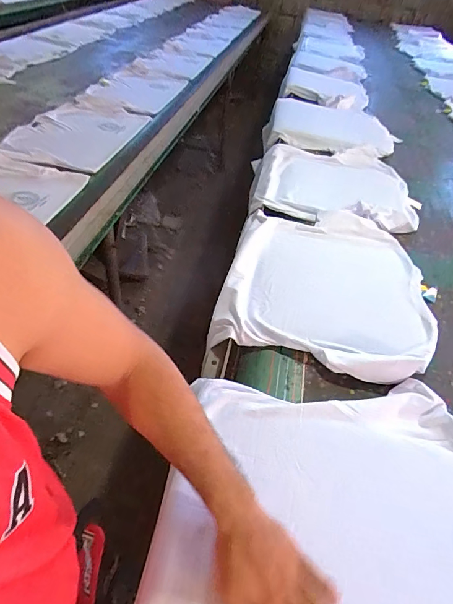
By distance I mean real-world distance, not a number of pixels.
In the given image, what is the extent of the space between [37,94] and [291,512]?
5.432ft

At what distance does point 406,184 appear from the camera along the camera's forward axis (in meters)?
1.28

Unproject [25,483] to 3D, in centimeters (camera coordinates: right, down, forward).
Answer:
(-15.0, 13.5, 28.8)

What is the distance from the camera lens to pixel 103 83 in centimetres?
169.9

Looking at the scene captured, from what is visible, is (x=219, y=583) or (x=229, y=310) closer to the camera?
(x=219, y=583)

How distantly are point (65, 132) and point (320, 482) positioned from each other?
1346 mm

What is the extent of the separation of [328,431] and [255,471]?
0.464 feet

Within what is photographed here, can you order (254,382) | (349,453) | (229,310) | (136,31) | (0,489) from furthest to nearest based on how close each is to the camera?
(136,31)
(229,310)
(254,382)
(349,453)
(0,489)

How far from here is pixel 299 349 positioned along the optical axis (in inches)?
30.12

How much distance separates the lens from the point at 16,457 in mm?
265

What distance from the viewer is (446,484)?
0.59 m

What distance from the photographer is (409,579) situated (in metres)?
0.49

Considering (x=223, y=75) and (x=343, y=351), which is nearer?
(x=343, y=351)

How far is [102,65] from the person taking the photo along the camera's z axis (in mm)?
1833

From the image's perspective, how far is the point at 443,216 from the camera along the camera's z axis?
1218mm

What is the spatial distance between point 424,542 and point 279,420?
0.812 feet

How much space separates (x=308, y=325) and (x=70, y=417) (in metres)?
1.14

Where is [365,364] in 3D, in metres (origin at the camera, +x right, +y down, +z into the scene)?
(0.256, 0.116, 0.712)

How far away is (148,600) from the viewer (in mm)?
442

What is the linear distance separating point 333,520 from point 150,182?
263.3 centimetres

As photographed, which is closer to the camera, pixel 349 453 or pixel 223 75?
pixel 349 453

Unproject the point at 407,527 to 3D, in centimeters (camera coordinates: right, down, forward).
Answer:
(25.0, 31.1, 53.3)

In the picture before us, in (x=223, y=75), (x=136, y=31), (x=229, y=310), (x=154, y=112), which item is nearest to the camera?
(x=229, y=310)
